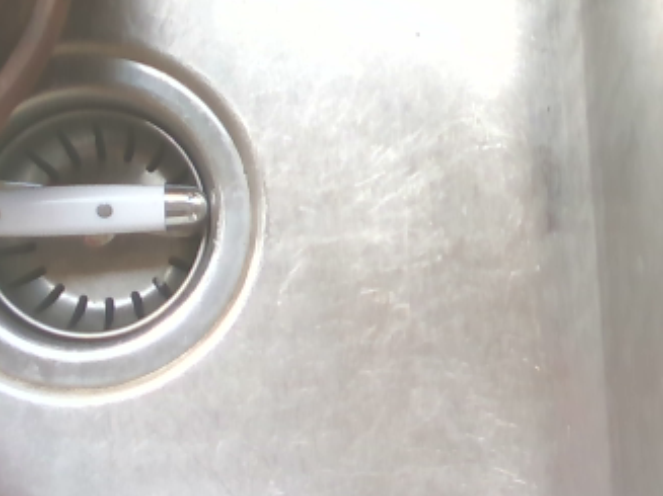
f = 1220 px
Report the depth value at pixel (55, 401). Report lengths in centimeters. 40.2 cm.
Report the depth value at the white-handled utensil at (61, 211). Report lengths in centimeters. 39.7 cm.
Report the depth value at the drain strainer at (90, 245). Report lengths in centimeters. 41.8 cm.
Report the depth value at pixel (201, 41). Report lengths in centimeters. 40.3 cm.
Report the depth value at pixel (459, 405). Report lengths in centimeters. 39.8 cm.
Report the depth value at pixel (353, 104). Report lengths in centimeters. 40.0 cm.
